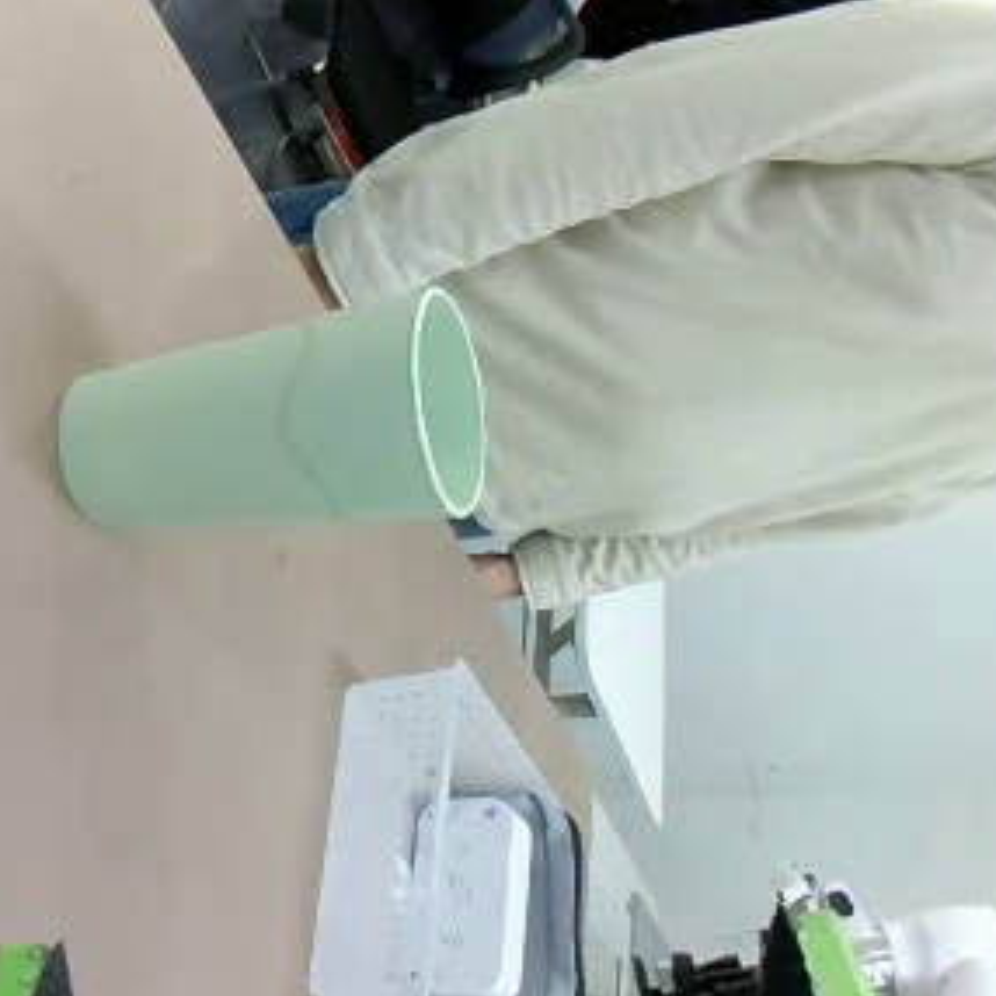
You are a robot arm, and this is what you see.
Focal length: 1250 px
The true length of the cup at (273, 433), not its pixel size, is 0.173 m.
To grasp the cup at (273, 433), the gripper must open about 0.072 m.
From the viewpoint of this photo, the cup at (273, 433) is 0.457 m away.
The person at (778, 280) lies at roughly 0.826 m from the camera.
